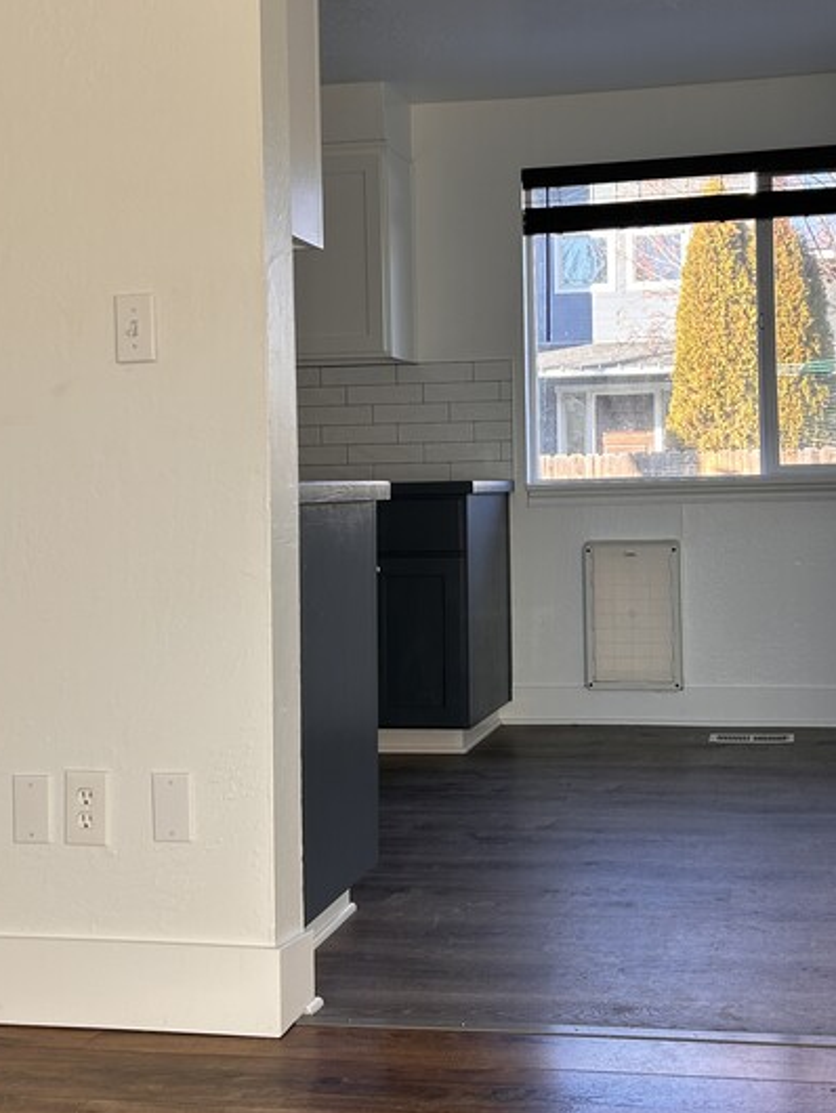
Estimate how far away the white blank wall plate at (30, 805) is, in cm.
225.4
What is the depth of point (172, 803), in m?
2.209
